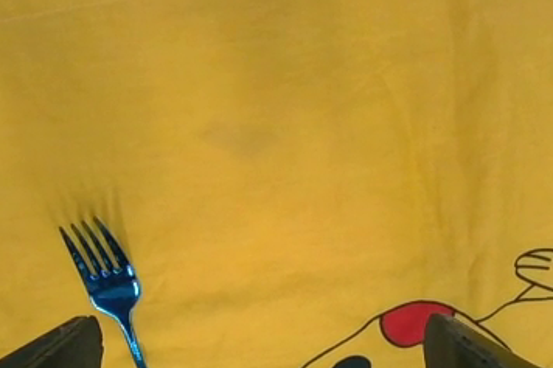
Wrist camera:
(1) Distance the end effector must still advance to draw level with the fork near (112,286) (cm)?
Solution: 8.9 cm from the fingertips.
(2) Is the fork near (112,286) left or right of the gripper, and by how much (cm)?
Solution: Around 7.0 cm to the left.
